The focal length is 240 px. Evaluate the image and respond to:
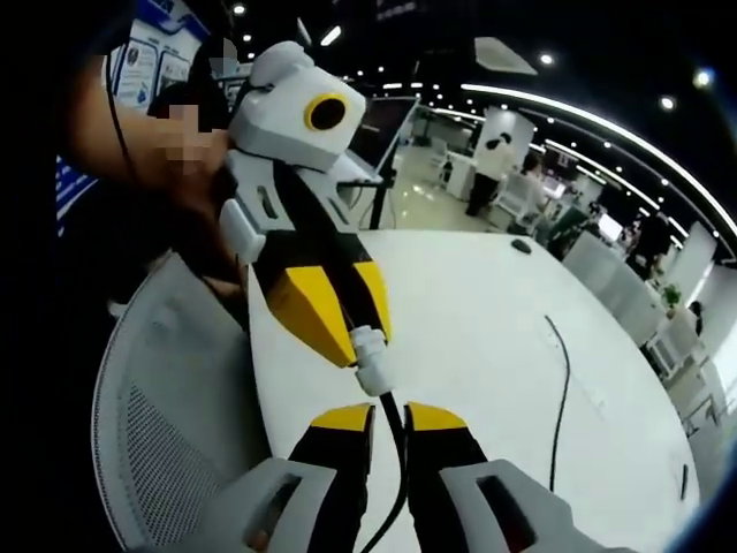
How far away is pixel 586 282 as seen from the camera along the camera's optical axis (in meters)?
0.801

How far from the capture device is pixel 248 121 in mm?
94

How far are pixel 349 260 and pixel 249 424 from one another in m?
0.264

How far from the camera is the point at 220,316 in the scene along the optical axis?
0.306 m

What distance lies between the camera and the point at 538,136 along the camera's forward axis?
4211 mm

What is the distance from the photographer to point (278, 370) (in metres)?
0.303

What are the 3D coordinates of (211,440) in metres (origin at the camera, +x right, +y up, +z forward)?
(-0.185, -0.170, 0.180)

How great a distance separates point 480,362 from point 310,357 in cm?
28.7

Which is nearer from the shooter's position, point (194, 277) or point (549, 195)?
point (194, 277)

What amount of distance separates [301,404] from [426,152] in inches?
219.87

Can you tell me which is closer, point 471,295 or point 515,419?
point 515,419

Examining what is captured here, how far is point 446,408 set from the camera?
0.311 meters

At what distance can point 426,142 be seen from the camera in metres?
4.996

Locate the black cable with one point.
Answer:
[397, 444]

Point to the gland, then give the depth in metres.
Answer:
(371, 358), 0.106 metres

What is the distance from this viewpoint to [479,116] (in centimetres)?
453.0

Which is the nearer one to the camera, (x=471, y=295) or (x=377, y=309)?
(x=377, y=309)

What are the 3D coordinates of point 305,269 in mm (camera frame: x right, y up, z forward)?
(-32, 8, 104)

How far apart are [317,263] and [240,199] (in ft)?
0.160
